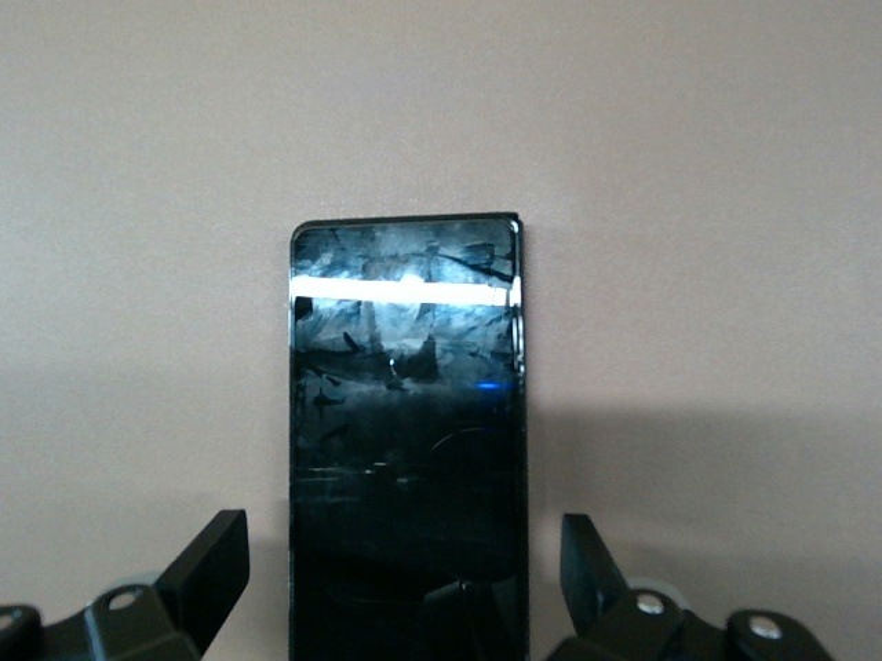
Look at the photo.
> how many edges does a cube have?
twelve
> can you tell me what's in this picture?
a black smartphone with a smudged, reflective screen lies on a plain beige surface between the two black fingers of a gripper.
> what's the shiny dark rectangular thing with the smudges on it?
it's a smartphone with its screen off.
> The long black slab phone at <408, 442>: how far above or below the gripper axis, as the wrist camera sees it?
2.7 centimetres up
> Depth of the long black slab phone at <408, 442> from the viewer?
about 16.1 centimetres
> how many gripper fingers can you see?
two
